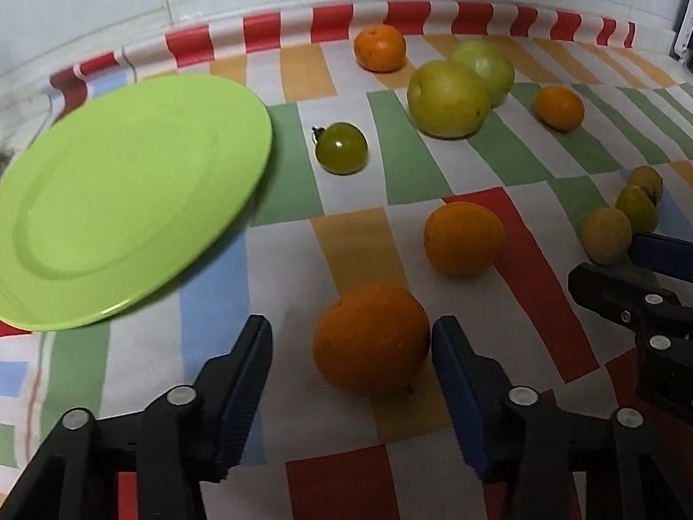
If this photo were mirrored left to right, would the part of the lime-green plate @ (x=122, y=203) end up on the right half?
yes
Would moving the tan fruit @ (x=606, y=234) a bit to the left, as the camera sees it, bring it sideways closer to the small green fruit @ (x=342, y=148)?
yes
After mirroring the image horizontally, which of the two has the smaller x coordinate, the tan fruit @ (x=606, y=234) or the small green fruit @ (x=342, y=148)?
the tan fruit
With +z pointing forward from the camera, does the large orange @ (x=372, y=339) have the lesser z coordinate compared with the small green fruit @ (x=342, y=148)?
yes
